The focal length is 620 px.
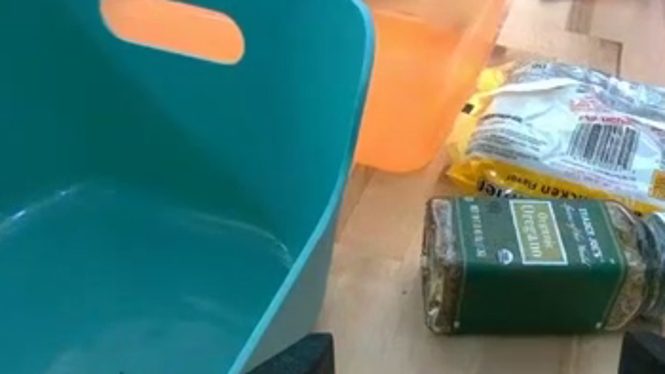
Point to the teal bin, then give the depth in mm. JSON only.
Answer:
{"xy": [42, 262], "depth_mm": 278}

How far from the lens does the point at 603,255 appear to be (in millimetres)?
219

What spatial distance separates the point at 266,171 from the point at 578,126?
14.6cm

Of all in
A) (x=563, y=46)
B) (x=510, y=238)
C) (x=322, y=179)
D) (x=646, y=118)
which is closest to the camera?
(x=510, y=238)

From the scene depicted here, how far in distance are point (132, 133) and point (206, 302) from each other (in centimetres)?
8.4

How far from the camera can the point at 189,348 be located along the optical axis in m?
0.243

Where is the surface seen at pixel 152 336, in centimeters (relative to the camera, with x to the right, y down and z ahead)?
(-6.9, 5.9, 24.8)

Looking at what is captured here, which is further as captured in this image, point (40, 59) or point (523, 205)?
point (40, 59)

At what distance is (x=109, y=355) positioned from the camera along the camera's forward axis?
0.792ft

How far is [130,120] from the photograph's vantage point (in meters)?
0.285

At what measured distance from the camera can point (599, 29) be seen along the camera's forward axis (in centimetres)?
45.6

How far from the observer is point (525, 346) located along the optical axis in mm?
240

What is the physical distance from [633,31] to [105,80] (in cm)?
37.6

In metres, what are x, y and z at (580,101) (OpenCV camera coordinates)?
(0.122, -0.043, 0.294)

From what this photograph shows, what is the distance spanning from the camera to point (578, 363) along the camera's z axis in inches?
9.14

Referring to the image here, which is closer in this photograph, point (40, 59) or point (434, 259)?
point (434, 259)

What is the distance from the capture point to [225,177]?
28.4 centimetres

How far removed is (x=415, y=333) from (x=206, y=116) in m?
0.125
